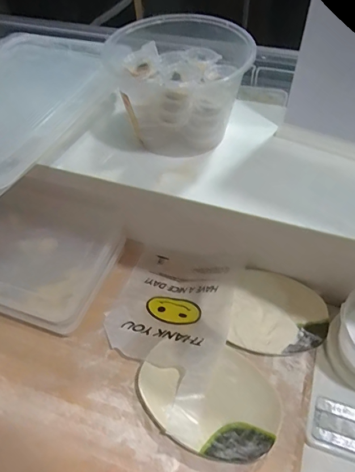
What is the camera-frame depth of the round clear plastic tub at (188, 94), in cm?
45.4
